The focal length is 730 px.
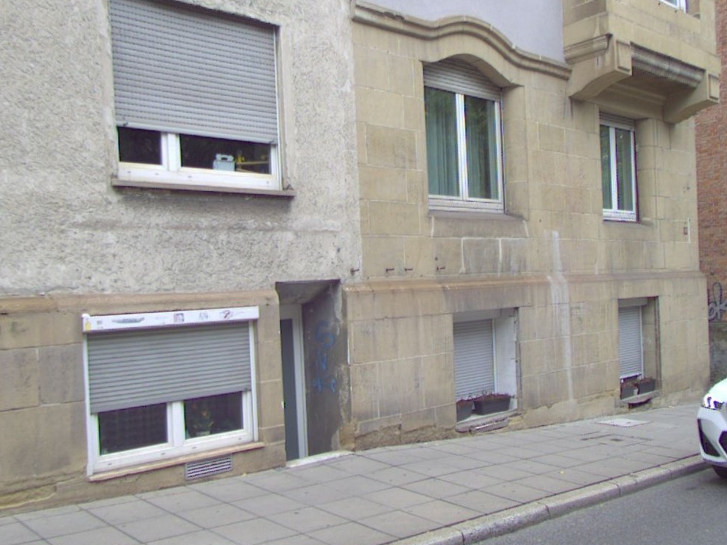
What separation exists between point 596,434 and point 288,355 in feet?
13.6

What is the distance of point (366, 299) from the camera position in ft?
26.7

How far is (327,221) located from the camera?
7875 millimetres

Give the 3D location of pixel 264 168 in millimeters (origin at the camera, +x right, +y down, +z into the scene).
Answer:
(-1048, -1049, 7663)

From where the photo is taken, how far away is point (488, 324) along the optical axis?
10.3m

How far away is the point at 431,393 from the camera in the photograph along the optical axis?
8.79 meters

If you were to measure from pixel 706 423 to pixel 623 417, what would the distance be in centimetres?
347

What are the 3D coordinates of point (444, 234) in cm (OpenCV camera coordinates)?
(100, -45, 919)

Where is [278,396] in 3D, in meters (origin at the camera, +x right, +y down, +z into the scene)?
(-0.85, 1.20, 7.21)

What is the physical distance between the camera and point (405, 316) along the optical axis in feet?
28.0

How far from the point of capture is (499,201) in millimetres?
10481

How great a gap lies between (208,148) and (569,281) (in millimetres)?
5532

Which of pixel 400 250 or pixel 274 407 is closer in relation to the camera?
pixel 274 407

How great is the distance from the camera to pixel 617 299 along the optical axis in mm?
11862

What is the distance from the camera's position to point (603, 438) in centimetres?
930

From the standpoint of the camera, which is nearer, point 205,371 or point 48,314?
point 48,314

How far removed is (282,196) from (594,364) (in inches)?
242

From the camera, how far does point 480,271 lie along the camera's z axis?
31.7ft

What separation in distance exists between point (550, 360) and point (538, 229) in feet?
5.91

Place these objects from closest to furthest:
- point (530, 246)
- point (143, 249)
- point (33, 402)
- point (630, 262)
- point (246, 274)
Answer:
point (33, 402), point (143, 249), point (246, 274), point (530, 246), point (630, 262)

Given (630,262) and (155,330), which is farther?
(630,262)

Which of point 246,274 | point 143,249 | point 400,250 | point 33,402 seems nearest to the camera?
point 33,402

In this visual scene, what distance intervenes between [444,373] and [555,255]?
2.99 metres
